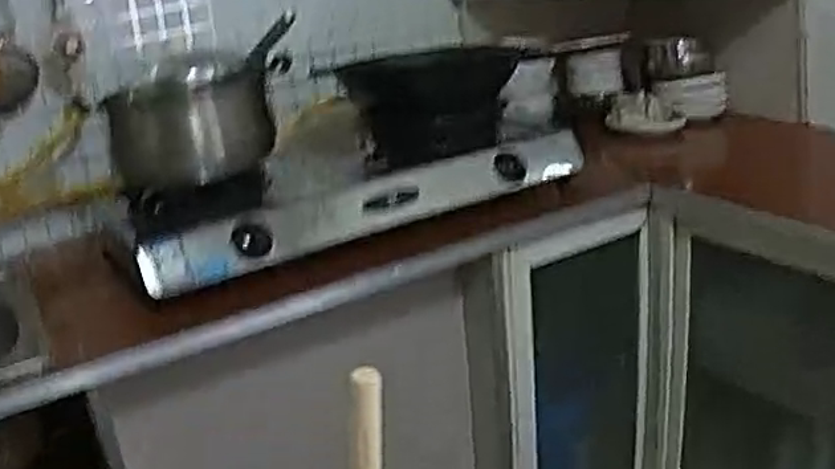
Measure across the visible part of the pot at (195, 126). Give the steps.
Real span ≈ 18.8 cm
Edge pixels: (188, 51), (235, 176)
Span in pixels = sqrt((235 - 188)^2 + (176 - 51)^2) = 134 px
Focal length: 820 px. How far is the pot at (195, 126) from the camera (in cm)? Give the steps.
Depth = focal length * real span / span in pixels = 820 * 18.8 / 134 = 115.0 cm
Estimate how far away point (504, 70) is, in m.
1.280
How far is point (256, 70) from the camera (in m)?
1.098
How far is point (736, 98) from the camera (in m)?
1.667
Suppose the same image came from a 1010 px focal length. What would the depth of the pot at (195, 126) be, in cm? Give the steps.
Depth = focal length * real span / span in pixels = 1010 * 18.8 / 134 = 141.7 cm
